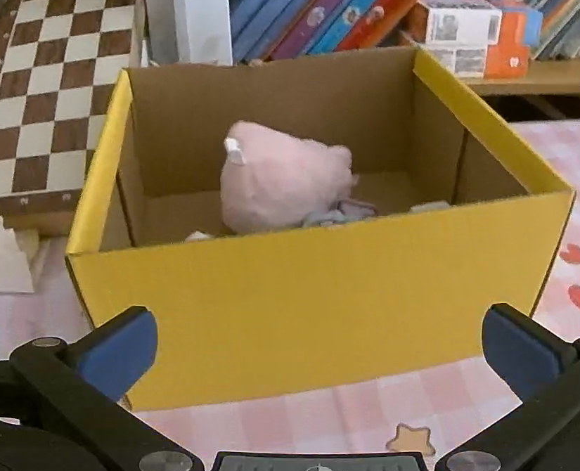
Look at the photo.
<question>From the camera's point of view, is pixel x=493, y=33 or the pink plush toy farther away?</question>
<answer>pixel x=493, y=33</answer>
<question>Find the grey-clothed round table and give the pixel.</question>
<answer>No grey-clothed round table visible</answer>
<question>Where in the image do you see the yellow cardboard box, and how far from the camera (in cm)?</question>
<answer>x=320, y=297, 23.4cm</answer>
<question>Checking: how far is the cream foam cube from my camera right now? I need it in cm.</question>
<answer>Cream foam cube not visible</answer>
